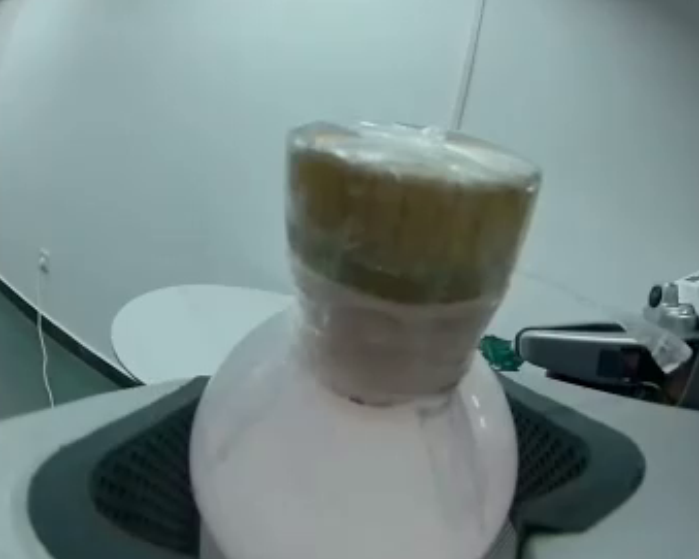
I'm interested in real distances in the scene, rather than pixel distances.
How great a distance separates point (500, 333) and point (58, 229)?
2.003 metres

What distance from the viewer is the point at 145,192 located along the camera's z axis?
1075 millimetres

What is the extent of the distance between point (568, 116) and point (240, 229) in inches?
45.22

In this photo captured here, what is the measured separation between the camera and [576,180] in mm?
809

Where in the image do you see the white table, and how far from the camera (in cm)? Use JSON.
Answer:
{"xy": [205, 320], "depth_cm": 70.5}

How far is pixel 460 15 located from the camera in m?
0.749

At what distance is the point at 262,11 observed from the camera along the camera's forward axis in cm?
84.4

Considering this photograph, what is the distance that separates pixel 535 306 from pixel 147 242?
1433mm

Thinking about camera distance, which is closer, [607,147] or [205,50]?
[607,147]

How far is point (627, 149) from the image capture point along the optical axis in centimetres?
75.0

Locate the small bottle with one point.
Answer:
(357, 423)

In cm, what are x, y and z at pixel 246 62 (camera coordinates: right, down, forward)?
(-37.0, -75.1, 89.9)

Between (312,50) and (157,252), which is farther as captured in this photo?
(157,252)

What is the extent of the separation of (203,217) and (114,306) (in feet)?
2.177

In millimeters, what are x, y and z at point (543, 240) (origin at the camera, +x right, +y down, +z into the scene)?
(601, -106, 869)

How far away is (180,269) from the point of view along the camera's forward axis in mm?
1112

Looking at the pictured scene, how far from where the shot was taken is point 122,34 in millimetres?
946

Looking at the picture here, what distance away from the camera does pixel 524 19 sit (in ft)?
2.342
